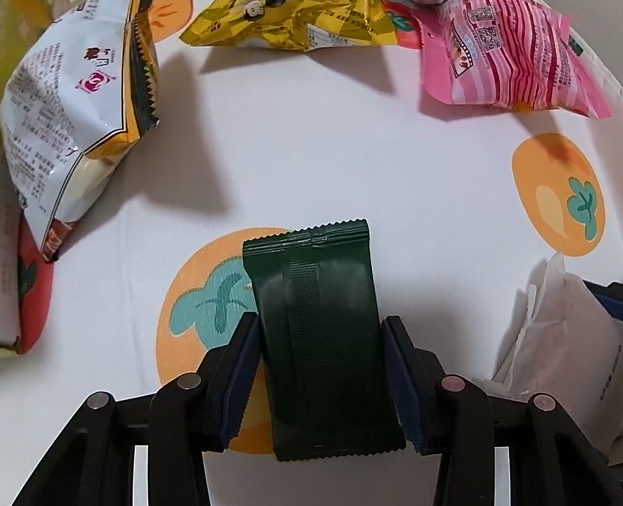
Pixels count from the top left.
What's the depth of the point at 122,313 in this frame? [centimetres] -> 12 cm
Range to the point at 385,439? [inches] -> 4 in
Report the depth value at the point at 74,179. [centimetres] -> 10 cm
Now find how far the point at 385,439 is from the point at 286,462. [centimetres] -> 4 cm
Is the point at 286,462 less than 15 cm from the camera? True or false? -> true
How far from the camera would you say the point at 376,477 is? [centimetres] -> 10 cm
